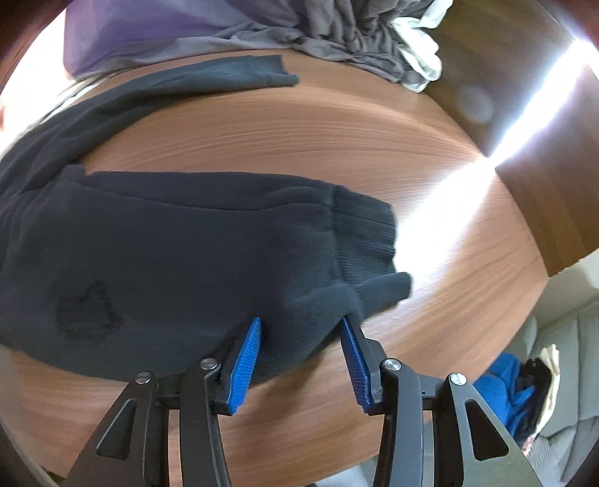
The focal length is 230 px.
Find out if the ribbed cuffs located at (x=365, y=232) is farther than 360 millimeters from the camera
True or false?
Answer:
false
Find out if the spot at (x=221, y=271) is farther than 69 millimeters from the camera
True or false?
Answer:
true
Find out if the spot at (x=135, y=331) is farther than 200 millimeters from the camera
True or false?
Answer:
false
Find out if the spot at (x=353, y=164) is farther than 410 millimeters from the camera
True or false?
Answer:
false
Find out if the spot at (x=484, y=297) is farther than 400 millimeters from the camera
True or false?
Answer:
false
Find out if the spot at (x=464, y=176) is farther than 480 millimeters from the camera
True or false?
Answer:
false
